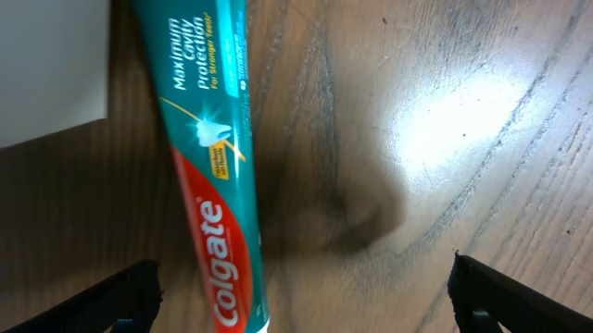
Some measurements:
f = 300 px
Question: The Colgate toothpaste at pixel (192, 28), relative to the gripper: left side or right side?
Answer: Left

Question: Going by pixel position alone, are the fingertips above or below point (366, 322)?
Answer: Above

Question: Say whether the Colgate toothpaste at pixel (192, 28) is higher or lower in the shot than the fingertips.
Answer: Higher

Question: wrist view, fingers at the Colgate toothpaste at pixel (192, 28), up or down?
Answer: Up

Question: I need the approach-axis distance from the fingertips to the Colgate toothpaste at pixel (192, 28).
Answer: 0.8 inches

